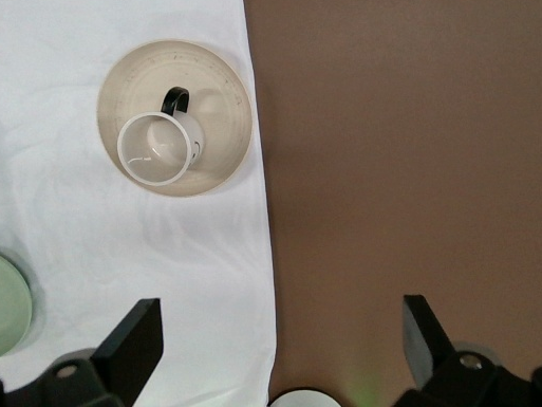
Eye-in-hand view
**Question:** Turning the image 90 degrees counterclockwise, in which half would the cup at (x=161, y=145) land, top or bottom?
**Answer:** Bottom

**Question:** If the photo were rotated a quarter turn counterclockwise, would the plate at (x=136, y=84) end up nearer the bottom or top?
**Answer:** Bottom

